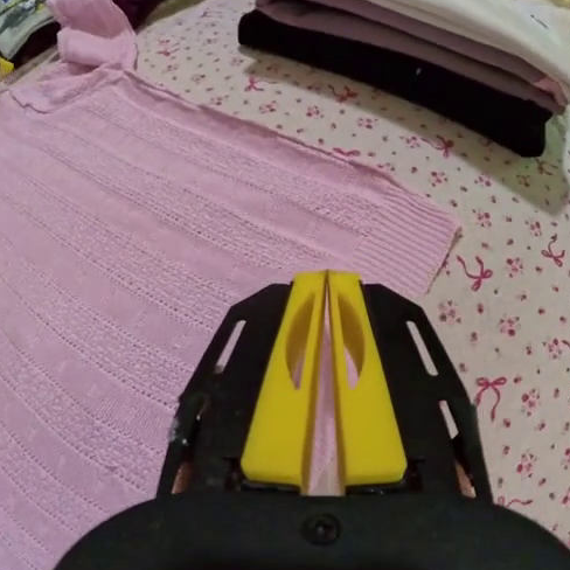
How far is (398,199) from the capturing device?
0.251 metres

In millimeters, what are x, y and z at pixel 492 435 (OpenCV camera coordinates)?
(144, 108, 188)

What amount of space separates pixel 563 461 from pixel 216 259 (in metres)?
0.316

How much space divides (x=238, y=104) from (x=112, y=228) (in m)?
0.174

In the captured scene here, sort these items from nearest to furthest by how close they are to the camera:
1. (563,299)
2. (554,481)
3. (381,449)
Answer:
1. (381,449)
2. (554,481)
3. (563,299)

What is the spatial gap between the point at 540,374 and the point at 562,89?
9.53 inches

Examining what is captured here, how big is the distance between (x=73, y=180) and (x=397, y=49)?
0.344m

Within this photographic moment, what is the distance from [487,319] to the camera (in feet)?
0.713

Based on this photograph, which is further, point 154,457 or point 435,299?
point 435,299

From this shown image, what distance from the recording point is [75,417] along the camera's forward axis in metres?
0.200

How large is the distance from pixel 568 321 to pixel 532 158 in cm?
18.3

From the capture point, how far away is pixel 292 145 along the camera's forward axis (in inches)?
10.36

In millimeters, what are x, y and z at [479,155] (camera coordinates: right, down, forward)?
(191, -129, 273)

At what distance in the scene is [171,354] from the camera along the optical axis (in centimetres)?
21.8

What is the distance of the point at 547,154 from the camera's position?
10.82 inches

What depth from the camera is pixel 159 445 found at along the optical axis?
0.640 feet

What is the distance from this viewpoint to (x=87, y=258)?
0.807 feet

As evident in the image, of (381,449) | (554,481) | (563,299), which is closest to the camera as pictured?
(381,449)

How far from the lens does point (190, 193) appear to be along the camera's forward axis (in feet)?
0.862

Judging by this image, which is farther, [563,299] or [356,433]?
[563,299]

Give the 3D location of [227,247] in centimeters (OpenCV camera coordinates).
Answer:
(-4.4, -2.9, 24.5)

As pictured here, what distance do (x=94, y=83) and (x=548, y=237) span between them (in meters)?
0.528
